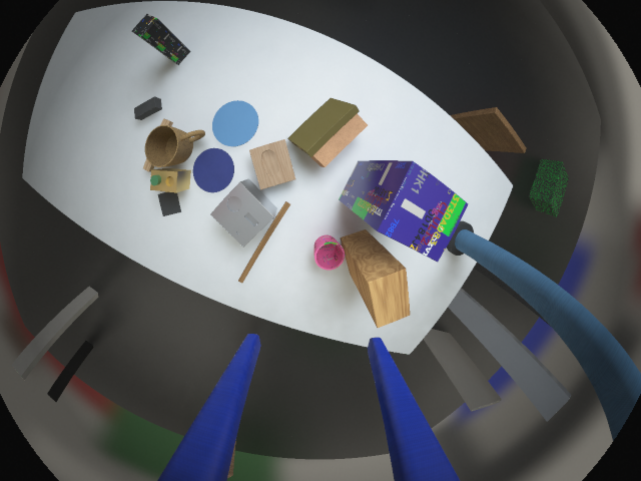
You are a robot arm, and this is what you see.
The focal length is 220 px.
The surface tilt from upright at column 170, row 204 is 90°.
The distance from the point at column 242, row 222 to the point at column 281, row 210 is 0.092 m.
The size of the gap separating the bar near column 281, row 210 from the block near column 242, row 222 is 0.006 m.
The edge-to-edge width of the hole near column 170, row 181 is 0.019 m.
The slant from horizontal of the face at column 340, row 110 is 55°.
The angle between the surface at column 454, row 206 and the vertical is 90°.
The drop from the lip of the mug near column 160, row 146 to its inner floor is 0.069 m.
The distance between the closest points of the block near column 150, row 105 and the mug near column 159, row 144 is 0.065 m.
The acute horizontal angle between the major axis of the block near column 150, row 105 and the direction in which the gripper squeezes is 13°.
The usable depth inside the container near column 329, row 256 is 0.051 m.
